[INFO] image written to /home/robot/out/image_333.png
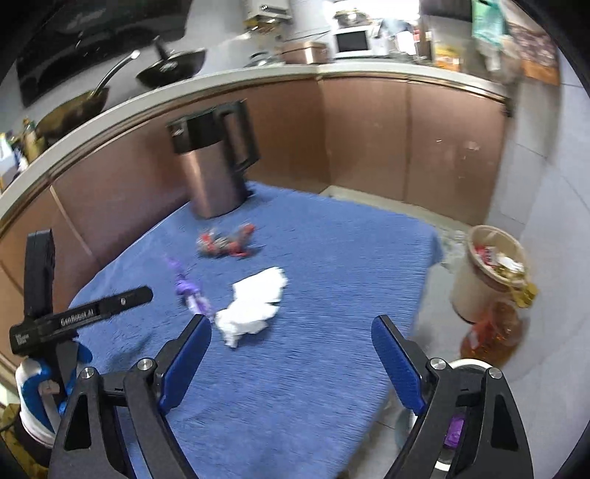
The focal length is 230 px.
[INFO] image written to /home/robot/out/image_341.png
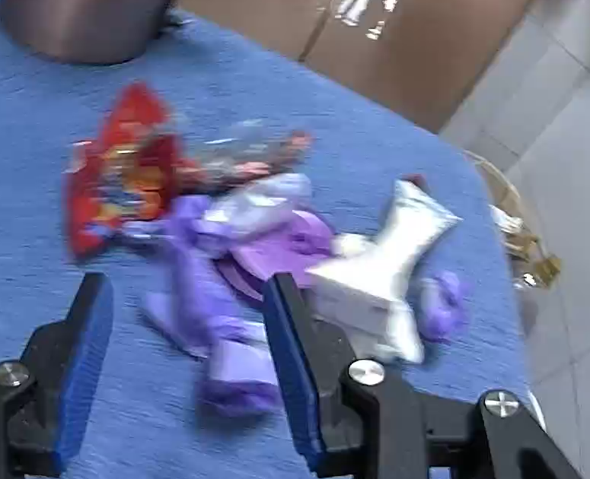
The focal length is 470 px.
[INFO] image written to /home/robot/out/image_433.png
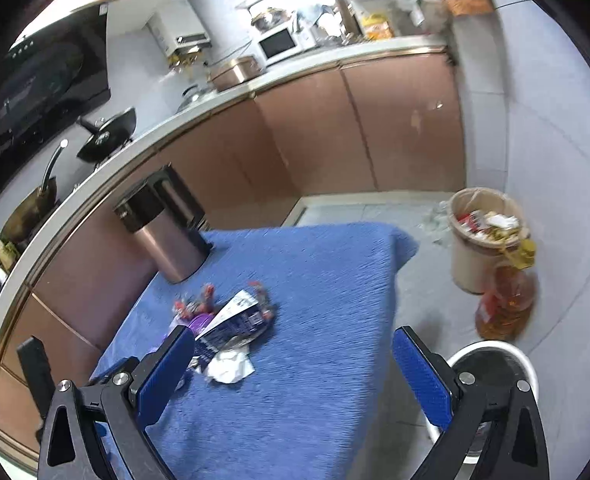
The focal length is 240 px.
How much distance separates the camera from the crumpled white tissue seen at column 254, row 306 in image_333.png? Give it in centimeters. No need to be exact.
Around 28 centimetres.
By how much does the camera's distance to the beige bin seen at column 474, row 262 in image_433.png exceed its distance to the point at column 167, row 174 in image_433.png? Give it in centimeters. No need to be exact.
By about 14 centimetres.
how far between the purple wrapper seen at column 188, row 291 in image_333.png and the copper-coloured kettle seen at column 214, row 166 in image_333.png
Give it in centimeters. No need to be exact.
27 centimetres
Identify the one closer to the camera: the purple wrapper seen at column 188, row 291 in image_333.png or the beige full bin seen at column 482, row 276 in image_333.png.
Looks like the purple wrapper.
